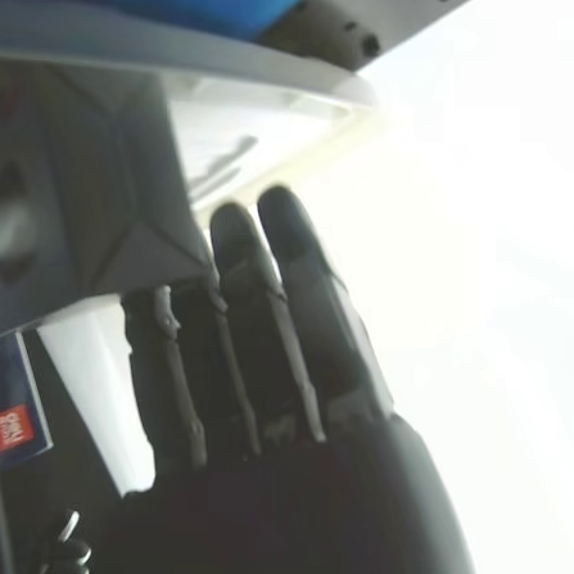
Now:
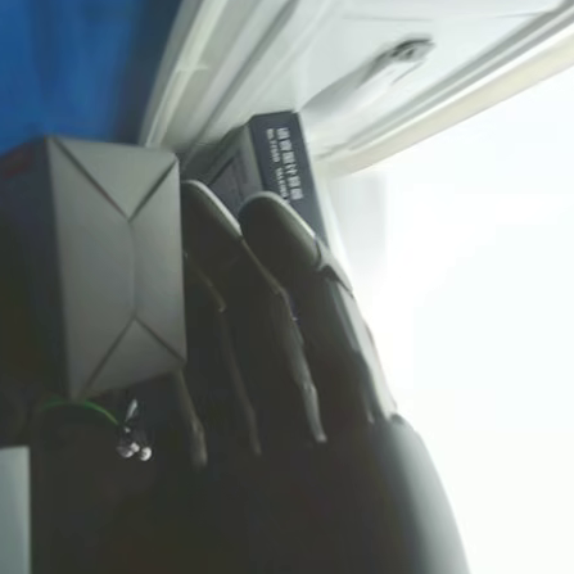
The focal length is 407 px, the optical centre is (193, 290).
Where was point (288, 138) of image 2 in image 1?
out of view
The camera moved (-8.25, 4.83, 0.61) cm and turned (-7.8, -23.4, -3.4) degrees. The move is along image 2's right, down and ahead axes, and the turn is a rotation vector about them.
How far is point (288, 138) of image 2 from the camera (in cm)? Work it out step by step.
In image 1: out of view, so can't triangulate
Depth ≈ 25.5 cm
